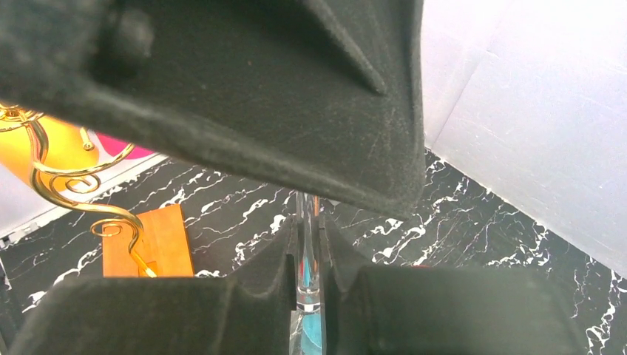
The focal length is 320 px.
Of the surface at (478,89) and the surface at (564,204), the surface at (478,89) is higher.
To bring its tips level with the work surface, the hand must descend 35.3 centimetres.
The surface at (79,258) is 0.0 centimetres above the work surface.
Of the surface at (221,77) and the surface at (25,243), the surface at (221,77) is higher.
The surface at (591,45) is 28.5 centimetres above the work surface.
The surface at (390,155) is 43.2 centimetres above the work surface.
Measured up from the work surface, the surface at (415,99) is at 44.1 centimetres.
